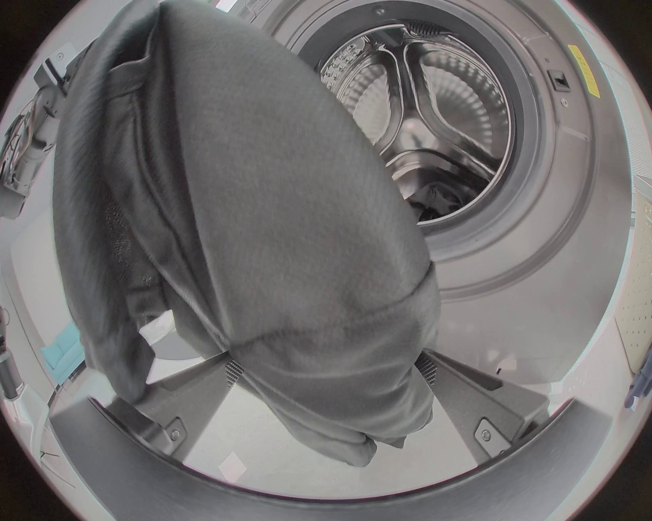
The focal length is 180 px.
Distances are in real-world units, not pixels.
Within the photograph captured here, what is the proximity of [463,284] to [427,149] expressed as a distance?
0.330m

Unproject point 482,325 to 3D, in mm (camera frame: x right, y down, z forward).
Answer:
(214, 90, 185)

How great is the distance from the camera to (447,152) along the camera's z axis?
0.315 m

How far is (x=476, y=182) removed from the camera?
0.318 meters

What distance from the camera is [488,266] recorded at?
0.161 m

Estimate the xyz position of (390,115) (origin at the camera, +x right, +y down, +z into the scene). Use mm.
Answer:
(152, -351, 336)

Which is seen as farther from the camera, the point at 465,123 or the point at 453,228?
the point at 465,123

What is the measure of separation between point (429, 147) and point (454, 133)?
0.066 m

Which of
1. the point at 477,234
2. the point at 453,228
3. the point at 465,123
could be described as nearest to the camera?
the point at 477,234

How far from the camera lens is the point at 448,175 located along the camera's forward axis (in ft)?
1.135

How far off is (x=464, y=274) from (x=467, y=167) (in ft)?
1.007

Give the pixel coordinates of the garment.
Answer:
(257, 224)

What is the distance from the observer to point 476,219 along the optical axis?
0.145m

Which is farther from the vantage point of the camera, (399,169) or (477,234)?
(399,169)

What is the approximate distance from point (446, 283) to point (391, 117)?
0.396 meters

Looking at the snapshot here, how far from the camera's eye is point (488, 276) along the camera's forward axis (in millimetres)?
165

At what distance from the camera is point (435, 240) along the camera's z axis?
182 millimetres

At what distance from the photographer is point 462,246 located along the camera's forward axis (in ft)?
0.539
